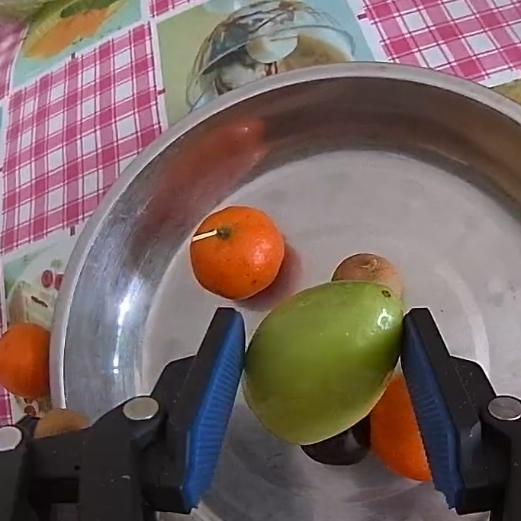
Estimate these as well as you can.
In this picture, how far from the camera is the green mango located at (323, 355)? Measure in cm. 11.4 centimetres
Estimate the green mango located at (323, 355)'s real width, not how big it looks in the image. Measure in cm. 3.8 centimetres
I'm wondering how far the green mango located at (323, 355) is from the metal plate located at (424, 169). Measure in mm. 107 millimetres
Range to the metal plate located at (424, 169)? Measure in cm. 19.7 centimetres
